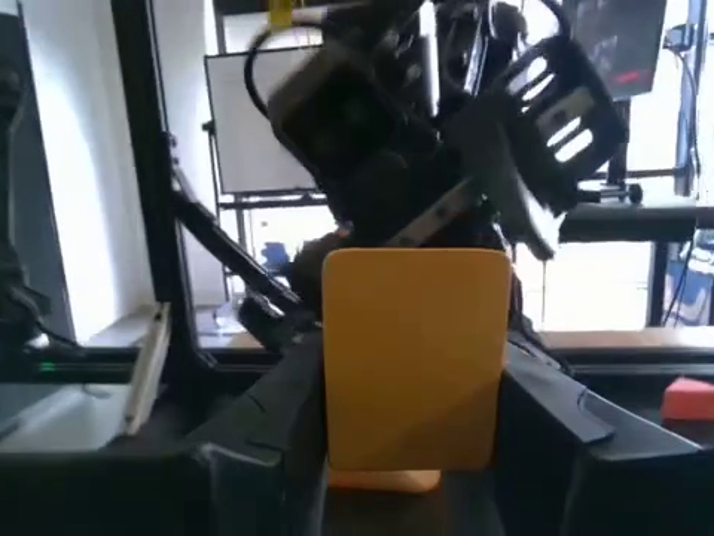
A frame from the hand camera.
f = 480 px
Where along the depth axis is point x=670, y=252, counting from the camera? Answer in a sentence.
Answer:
The range from the camera to point x=670, y=252 is 2356 mm.
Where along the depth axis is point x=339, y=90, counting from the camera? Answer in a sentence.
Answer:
The range from the camera to point x=339, y=90 is 207 mm.
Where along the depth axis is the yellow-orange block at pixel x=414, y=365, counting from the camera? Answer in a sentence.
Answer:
The range from the camera to the yellow-orange block at pixel x=414, y=365 is 84 mm.
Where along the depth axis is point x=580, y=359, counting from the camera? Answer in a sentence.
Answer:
The range from the camera to point x=580, y=359 is 562 mm.
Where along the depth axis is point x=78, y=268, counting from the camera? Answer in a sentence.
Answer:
The range from the camera to point x=78, y=268 is 2593 mm.
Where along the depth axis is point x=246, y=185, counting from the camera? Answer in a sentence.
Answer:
The range from the camera to point x=246, y=185 is 3195 mm.
